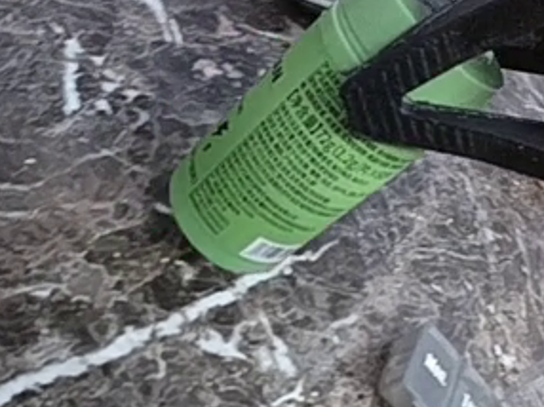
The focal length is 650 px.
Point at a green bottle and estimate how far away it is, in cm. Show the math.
Pixel: (280, 170)
Edges: (270, 70), (383, 183)
Apparent size = sqrt((383 - 270)**2 + (183 - 70)**2) = 160 px
Physical size ~ 4.6 cm
Distance from the camera = focal length * physical size / apparent size = 650 * 4.6 / 160 = 18.7 cm
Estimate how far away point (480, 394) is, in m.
0.273
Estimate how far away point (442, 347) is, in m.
0.271
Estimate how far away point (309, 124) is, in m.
0.175
